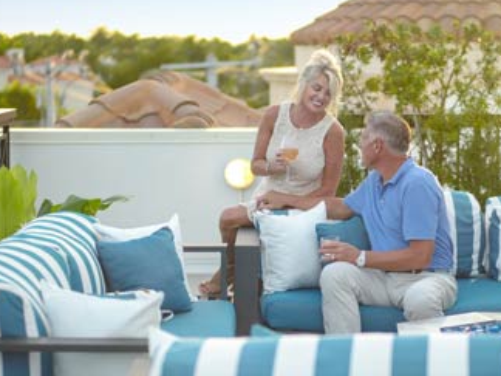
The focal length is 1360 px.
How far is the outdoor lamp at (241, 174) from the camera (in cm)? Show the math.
Endpoints: (239, 158), (239, 190)
Real size ≈ 21.5 cm
Size in pixels = 190 - 158 = 32 px
Distance from the camera = focal length · real size / size in pixels = 1360 · 21.5 / 32 = 913.8 cm
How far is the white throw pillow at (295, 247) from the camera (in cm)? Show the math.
Endpoints: (290, 210), (290, 290)
Real size ≈ 34.1 cm
Size in pixels = 290 - 210 = 80 px
Distance from the camera = focal length · real size / size in pixels = 1360 · 34.1 / 80 = 579.7 cm
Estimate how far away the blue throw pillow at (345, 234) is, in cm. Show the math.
Endpoints: (315, 234), (367, 234)
Real size ≈ 22.3 cm
Size in pixels = 367 - 315 = 52 px
Distance from the camera = focal length · real size / size in pixels = 1360 · 22.3 / 52 = 583.2 cm
